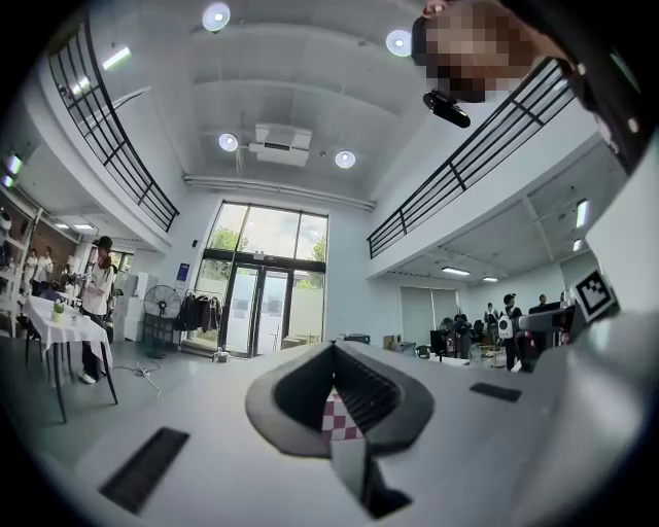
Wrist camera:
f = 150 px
i need the depth for the spot at (424,312)
Write numbers in words. Fifteen feet
What's the depth to the spot at (361,336)? Write numbers in words. Ten feet
Can you estimate how far the spot at (348,131) is from the spot at (424,312)? Write numbers in words. Twenty feet
Which is at less depth: the spot at (348,131) or the spot at (203,315)? The spot at (203,315)
please estimate depth for the spot at (243,200)
Write numbers in words. Fourteen feet
Say whether the spot at (199,214) is located less than 7.7 feet from the camera that shot this. True or false? False
Judging from the image, how far is the spot at (237,299) from the spot at (243,200)? Write numbers in words. Ten feet
